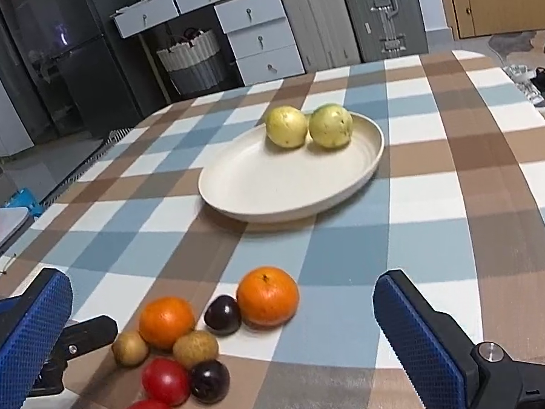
the yellow fruit at (331,125) grasp width (m): 0.05
